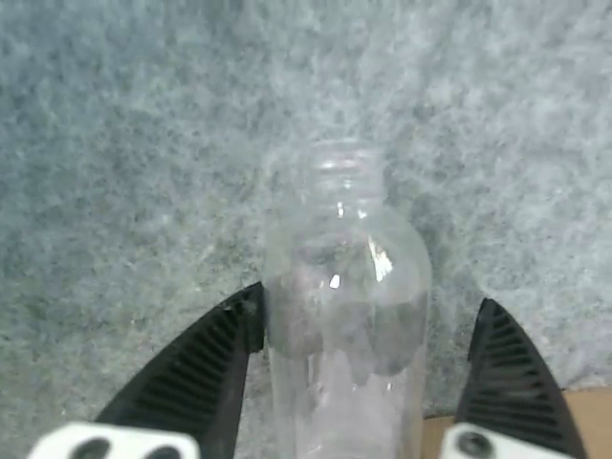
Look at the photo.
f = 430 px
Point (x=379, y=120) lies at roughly 12 centimeters from the camera.
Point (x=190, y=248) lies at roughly 12 centimeters from the camera.
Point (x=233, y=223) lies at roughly 12 centimeters from the camera.
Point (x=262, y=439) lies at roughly 15 centimeters from the camera.
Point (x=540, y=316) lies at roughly 14 centimeters from the camera.
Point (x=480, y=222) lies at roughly 13 centimeters from the camera.
